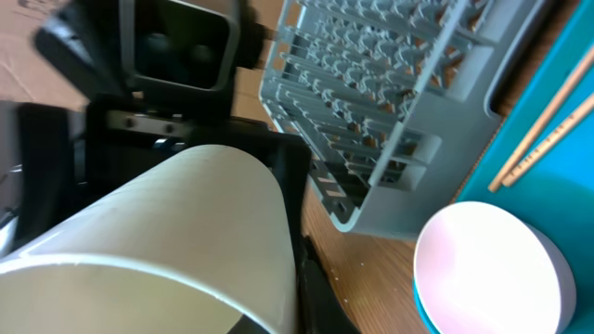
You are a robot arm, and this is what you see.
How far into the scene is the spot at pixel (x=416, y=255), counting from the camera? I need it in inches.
I'd say 11.4 in.
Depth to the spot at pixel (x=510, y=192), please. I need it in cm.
About 26.5 cm.
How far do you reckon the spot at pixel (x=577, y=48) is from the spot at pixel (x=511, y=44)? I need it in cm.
Roughly 4.3 cm in a straight line.
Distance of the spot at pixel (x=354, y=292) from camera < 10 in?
No
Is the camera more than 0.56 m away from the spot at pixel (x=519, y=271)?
No
